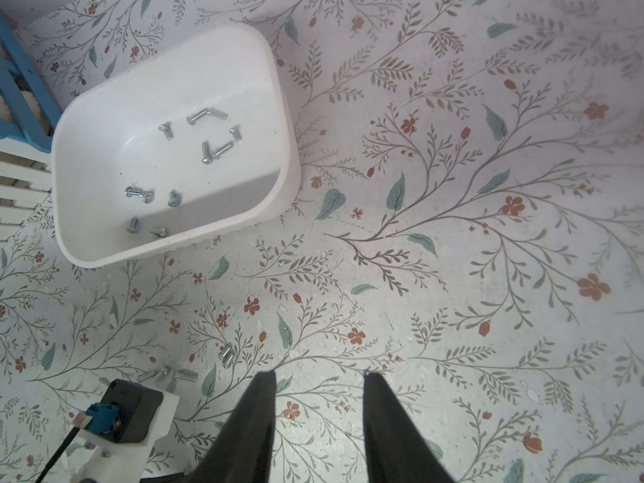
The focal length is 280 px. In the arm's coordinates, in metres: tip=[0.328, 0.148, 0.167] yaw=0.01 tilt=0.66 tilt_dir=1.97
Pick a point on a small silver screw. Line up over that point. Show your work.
Small silver screw: pixel (174, 200)
Going straight down, the gripper lands at: (368, 318)
Error right in the picture ≈ -0.206 m
Error up in the picture ≈ 0.109 m
Picture right, in the arm's axes = (cos(yaw), sin(yaw)) = (cos(0.01), sin(0.01)) = (1.000, 0.010)
Picture up, in the arm's axes = (-sin(yaw), cos(yaw)) = (-0.010, 1.000)
Move = error right × picture right + error up × picture up = -0.206 × (1.000, 0.010) + 0.109 × (-0.010, 1.000) = (-0.207, 0.107) m
Target = tip + move = (0.328, 0.148) + (-0.207, 0.107) = (0.121, 0.255) m
Distance to move = √((-0.207)² + 0.107²) = 0.233 m
Lined up before the move (within 0.02 m)? 0.233 ≥ 0.02, so no
